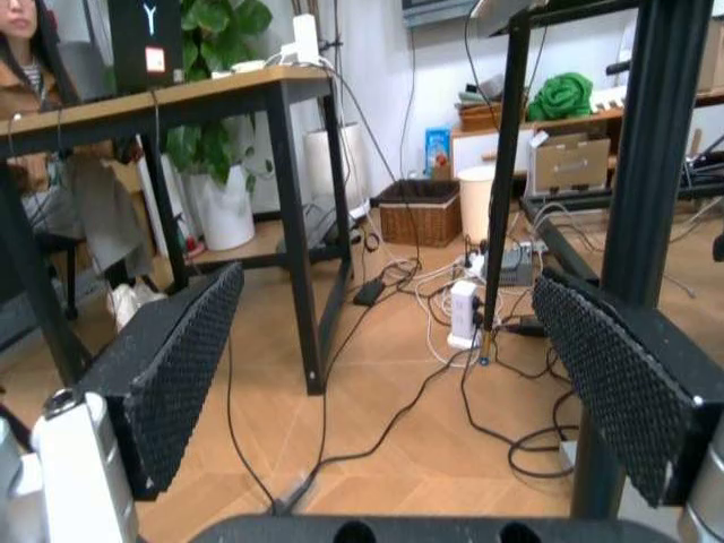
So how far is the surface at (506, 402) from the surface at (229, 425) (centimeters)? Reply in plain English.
Measured in 3D, the distance from the surface at (506, 402) to the surface at (229, 425) is 81.1 centimeters.
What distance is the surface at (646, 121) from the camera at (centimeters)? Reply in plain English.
Along the camera's viewing axis, the surface at (646, 121) is 30.3 centimeters out.
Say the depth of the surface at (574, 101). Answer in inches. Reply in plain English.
The surface at (574, 101) is at a depth of 80.2 inches.
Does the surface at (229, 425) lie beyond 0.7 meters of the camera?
Yes
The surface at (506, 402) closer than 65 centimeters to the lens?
No
